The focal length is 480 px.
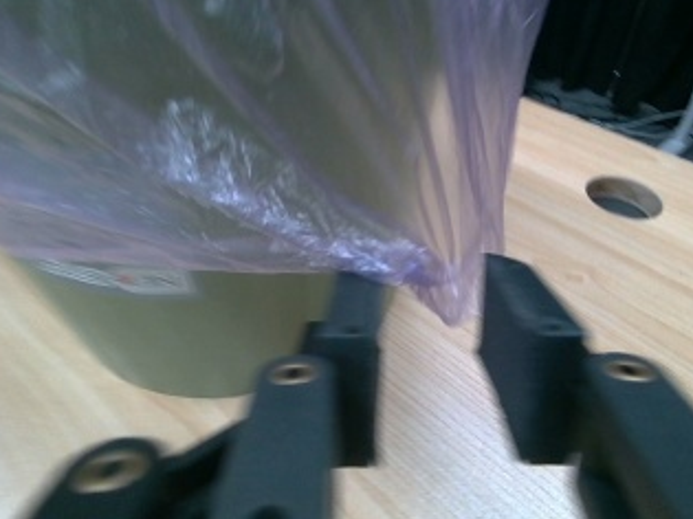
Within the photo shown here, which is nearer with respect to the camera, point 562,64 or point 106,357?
point 106,357

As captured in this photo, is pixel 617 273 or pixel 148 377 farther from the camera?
pixel 617 273

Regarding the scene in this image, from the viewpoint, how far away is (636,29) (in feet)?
5.443

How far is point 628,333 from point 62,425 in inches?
9.80

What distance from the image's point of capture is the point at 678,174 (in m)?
0.325

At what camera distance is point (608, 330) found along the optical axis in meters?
0.222

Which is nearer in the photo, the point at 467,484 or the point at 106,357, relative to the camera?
the point at 467,484

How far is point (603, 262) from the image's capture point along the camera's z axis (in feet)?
0.843

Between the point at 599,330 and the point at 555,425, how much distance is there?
0.172 meters

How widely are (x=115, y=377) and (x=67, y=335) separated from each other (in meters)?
0.037

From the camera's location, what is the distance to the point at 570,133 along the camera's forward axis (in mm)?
370

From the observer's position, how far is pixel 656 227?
0.918 ft

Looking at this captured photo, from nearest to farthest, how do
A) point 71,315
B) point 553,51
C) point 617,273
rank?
point 71,315 → point 617,273 → point 553,51

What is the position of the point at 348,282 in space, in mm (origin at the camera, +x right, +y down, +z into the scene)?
(1, 4, 92)

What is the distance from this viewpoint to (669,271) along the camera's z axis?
0.826ft

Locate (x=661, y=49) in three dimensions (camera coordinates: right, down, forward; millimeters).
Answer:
(1148, -769, 1636)

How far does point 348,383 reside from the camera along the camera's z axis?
0.074m

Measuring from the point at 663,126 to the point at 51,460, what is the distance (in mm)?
2061

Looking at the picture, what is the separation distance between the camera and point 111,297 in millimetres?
157

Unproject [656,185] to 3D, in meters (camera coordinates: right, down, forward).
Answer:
(0.216, -0.051, 0.313)

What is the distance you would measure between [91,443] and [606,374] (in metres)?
0.189

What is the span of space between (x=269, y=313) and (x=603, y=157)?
0.964 feet

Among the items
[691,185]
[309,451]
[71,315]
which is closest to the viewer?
[309,451]
